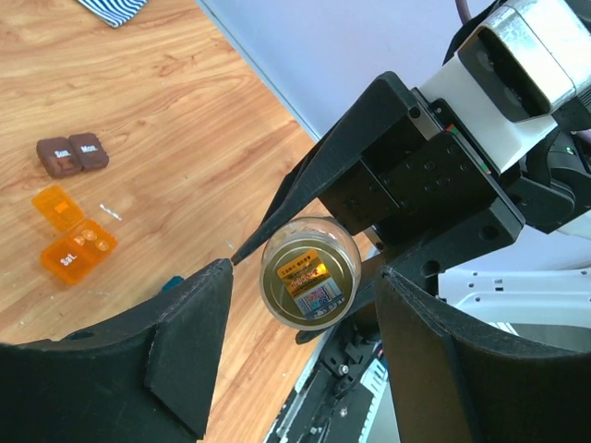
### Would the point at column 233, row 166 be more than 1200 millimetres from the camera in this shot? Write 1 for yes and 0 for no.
0

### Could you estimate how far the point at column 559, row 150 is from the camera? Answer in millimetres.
Depth: 243 millimetres.

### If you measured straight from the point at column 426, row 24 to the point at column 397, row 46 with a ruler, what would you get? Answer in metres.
Roughly 0.054 metres.

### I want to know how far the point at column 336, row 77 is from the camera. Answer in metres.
Depth: 0.679 metres.

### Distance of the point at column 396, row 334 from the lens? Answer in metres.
Approximately 0.110 metres.

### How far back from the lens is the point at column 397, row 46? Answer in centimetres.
About 60.0 centimetres from the camera.

